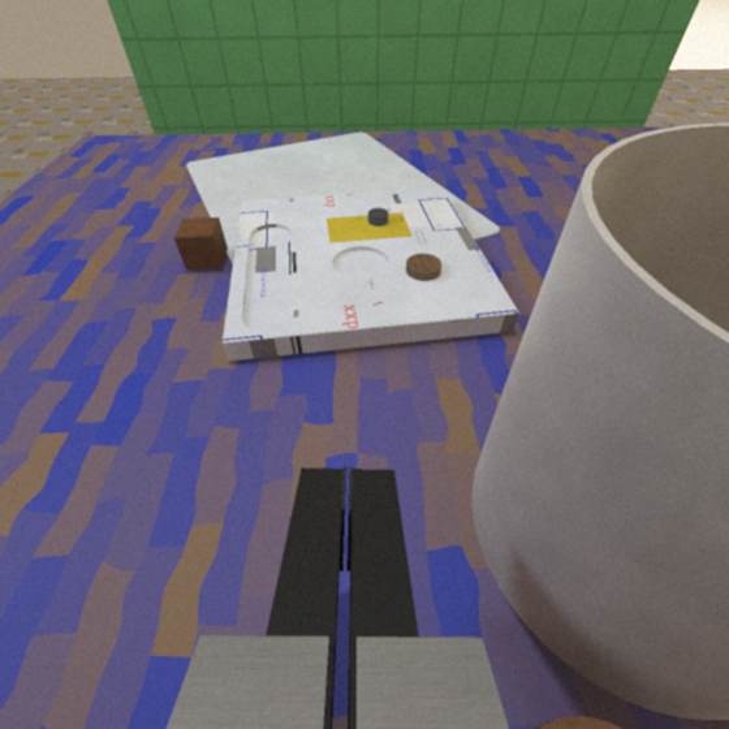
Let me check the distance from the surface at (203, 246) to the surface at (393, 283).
approximately 13.9 cm
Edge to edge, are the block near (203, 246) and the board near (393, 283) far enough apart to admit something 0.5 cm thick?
yes
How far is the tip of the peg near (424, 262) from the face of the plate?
approximately 0.6 cm
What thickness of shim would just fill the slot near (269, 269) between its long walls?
approximately 3.1 cm
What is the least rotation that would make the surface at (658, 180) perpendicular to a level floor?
approximately 0 deg
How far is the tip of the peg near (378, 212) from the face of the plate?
approximately 0.7 cm
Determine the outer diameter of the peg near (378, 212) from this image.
approximately 1.6 cm
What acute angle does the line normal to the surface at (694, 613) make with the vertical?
approximately 90 deg
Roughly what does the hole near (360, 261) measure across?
approximately 3.9 cm
